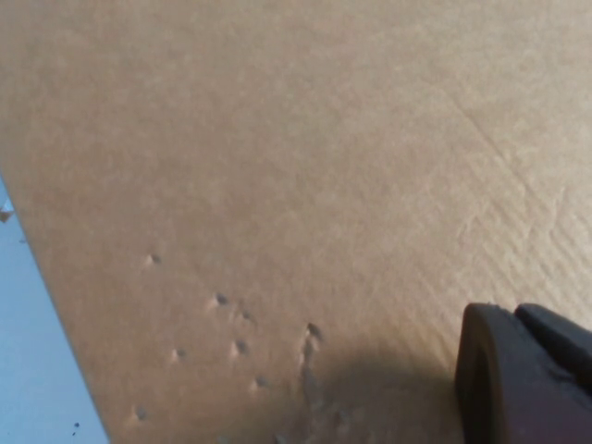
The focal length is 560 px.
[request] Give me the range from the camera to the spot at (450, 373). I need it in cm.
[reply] about 12.4 cm
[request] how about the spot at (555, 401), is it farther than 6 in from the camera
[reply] no
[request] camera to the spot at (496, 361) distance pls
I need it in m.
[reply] about 0.092 m
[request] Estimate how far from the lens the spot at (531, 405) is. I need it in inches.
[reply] about 3.1 in
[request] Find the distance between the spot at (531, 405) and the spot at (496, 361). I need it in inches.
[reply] about 0.5 in
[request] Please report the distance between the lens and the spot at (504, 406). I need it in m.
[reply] about 0.079 m
